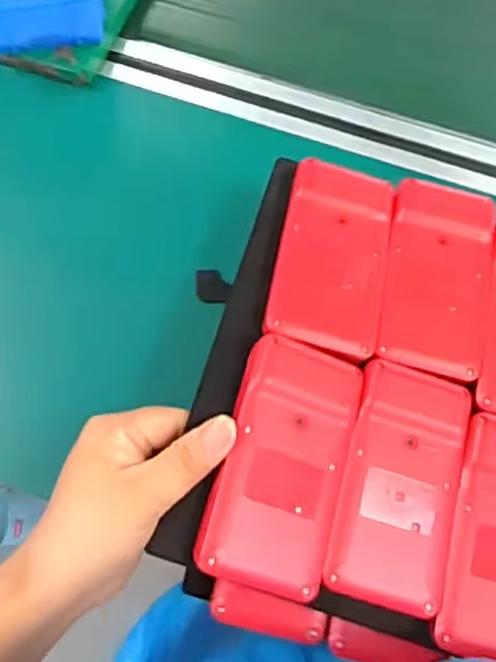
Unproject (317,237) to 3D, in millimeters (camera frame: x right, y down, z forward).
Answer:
(40, -54, 384)

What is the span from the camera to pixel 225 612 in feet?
1.200

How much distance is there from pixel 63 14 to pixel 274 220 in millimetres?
226

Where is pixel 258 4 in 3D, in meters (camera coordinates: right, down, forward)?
(0.009, -0.283, 0.569)

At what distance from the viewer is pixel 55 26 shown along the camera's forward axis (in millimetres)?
472

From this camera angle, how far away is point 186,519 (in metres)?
0.330

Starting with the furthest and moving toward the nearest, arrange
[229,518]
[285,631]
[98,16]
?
[98,16]
[285,631]
[229,518]

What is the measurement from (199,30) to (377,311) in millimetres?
323

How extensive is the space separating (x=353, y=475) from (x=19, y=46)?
15.33 inches

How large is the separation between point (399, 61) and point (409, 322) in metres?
0.296

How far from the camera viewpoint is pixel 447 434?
1.191 ft

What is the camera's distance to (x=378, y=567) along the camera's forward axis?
0.339 meters

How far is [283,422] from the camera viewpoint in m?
0.340

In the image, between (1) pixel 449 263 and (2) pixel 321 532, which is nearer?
(2) pixel 321 532

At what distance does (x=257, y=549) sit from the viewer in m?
0.324

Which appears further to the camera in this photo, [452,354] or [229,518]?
[452,354]

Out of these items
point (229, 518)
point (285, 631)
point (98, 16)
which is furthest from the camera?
point (98, 16)

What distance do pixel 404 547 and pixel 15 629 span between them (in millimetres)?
189

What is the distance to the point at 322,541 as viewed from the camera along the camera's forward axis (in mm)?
336

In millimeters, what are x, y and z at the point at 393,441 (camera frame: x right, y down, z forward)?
(77, 58, 356)

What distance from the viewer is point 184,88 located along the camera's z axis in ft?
1.782

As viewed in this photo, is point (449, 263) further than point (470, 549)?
Yes

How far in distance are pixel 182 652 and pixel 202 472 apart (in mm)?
175
